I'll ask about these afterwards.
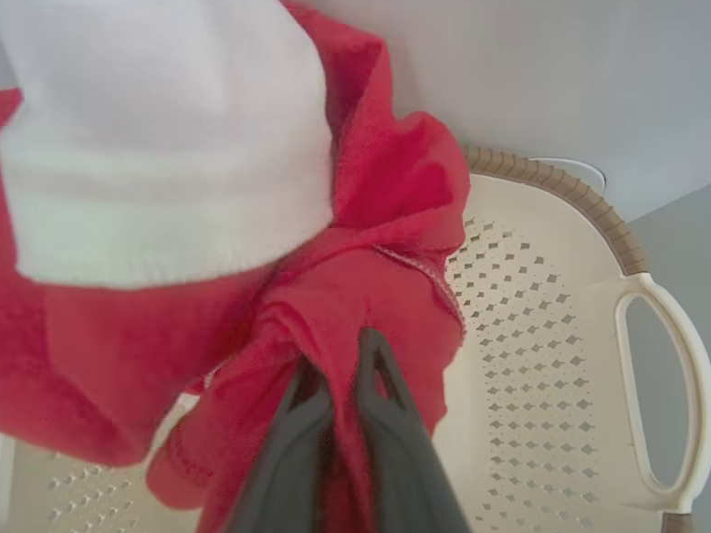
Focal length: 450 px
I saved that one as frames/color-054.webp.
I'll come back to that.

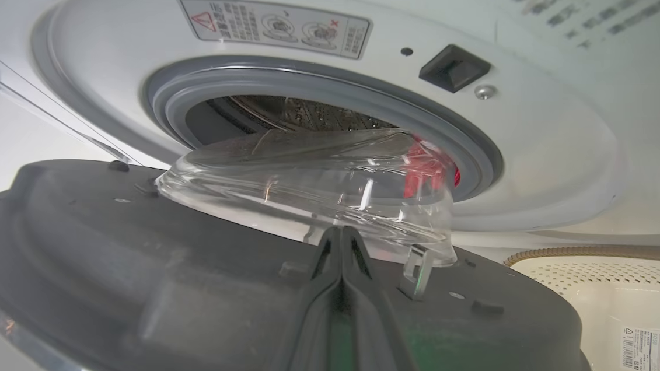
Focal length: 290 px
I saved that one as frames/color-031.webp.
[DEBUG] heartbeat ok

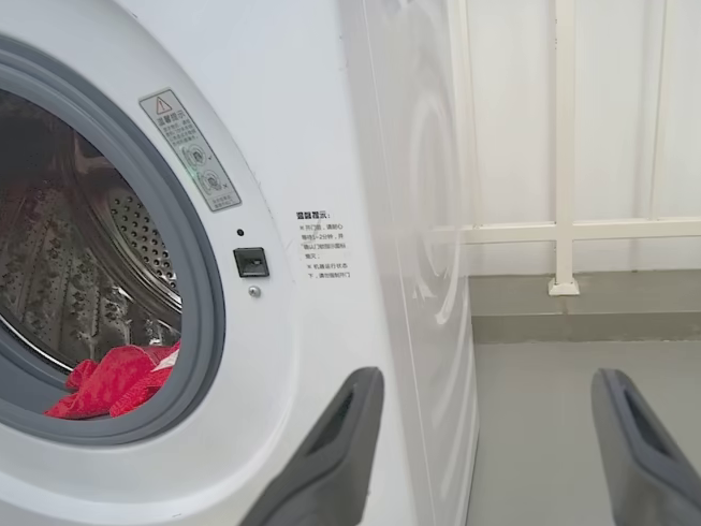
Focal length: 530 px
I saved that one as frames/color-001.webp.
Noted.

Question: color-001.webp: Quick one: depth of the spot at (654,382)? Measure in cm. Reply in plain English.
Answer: Depth: 94.3 cm.

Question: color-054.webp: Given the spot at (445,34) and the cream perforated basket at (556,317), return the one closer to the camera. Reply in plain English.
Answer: The spot at (445,34) is the nearer one.

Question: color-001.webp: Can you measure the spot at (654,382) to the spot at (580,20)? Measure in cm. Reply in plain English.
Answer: roughly 79.9 cm

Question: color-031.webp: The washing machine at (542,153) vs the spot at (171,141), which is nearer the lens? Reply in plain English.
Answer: The nearer one is the washing machine at (542,153).

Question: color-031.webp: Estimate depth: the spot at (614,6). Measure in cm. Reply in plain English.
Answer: It's 8.7 cm away.

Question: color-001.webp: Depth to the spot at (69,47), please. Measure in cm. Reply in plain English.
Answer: The depth is 39.9 cm.

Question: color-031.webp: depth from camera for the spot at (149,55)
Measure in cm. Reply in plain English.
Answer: It's about 19.2 cm away.

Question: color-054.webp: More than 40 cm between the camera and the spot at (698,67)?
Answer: no

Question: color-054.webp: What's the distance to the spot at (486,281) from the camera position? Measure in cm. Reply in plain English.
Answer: 26.2 cm from the camera.

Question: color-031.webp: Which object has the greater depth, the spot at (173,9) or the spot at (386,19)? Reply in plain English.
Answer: The spot at (173,9) is further.

